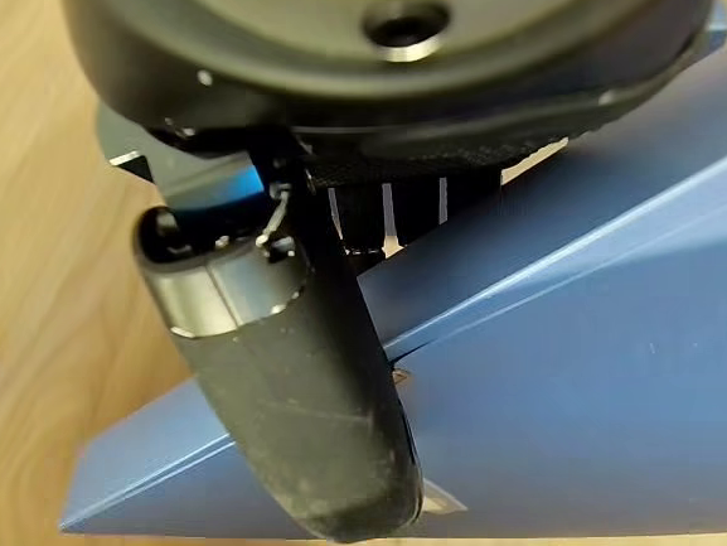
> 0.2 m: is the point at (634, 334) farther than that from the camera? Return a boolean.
False
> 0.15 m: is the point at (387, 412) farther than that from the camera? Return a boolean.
False
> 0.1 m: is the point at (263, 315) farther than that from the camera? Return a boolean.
False
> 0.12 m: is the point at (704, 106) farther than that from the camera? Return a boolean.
False
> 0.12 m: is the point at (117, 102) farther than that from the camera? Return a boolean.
False
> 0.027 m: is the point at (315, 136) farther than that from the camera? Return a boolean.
True
